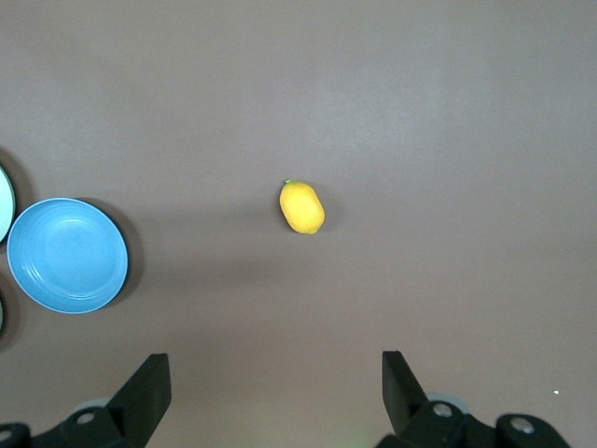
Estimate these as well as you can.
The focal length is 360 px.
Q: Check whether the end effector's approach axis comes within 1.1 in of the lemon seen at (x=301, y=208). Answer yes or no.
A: No
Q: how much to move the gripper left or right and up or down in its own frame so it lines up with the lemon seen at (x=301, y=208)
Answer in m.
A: Right by 0.016 m; up by 0.041 m.
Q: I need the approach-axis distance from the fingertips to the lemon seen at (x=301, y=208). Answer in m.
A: Roughly 0.382 m.
